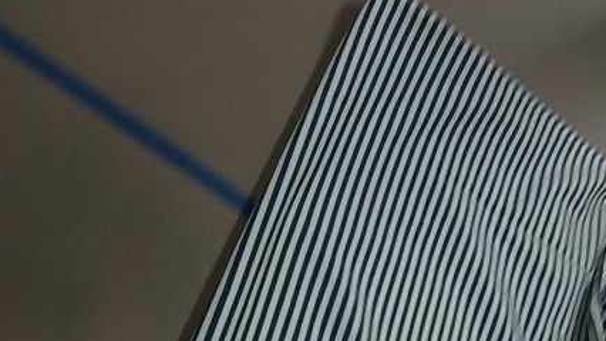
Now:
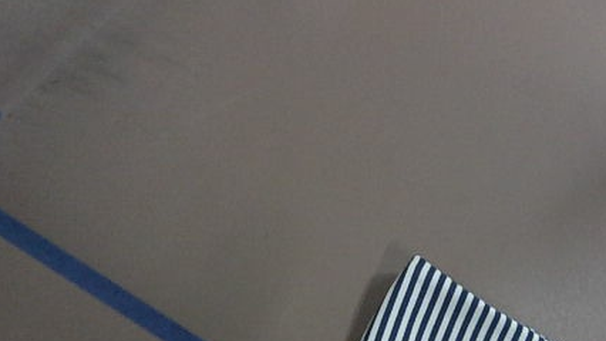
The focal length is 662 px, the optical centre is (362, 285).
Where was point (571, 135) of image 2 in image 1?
[515, 16]
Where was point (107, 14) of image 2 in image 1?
out of view
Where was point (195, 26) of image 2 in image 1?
out of view
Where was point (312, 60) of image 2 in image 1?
out of view
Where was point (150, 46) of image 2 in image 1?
out of view
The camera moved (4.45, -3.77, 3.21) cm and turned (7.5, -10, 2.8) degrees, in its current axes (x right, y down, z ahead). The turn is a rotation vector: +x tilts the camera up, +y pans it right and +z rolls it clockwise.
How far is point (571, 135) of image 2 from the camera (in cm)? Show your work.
Same point in image 1: (515, 16)
Lens distortion: small
Corrected for the turn = (515, 16) rotated by (-7.5, 10, -2.8) degrees = (621, 91)
Parallax in x = 621 - 571 = 50 px
Pixels from centre = 621 - 362 = 259 px
Depth = (focal length × move right - pixels from centre × move ahead) / parallax = (662 × 4.45 - 259 × 3.21) / 50 = (2945.9 - 831.39) / 50 = 2114.51 / 50 = 42.3 cm
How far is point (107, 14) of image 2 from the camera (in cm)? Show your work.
Same point in image 1: out of view, so can't triangulate
Depth by eye ≈ 34.1 cm
